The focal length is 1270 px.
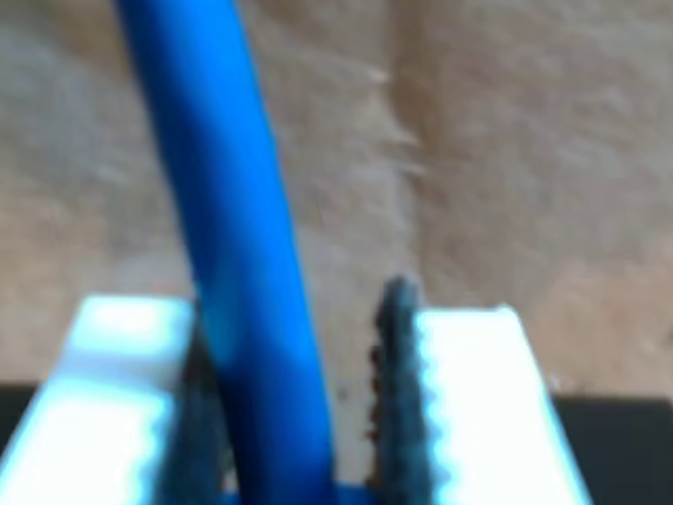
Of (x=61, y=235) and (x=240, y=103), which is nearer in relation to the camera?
(x=240, y=103)

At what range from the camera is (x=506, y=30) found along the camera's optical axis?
0.095m

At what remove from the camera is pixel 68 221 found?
0.100 meters

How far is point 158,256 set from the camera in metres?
0.101

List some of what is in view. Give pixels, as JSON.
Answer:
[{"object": "cable", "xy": [214, 160]}]

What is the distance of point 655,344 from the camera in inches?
4.06

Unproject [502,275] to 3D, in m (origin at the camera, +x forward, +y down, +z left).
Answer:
(0.101, 0.002, -0.013)

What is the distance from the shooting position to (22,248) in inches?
3.94

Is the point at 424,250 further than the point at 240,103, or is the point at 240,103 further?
the point at 424,250

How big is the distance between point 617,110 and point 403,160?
0.054 ft

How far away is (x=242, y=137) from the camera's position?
7.8cm

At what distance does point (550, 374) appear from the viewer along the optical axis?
10.4cm

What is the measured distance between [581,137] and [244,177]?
0.031 m

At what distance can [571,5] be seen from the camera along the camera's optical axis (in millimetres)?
94

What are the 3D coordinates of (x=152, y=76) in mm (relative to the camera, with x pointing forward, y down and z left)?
(76, -10, 11)

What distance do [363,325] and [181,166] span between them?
3.0 cm
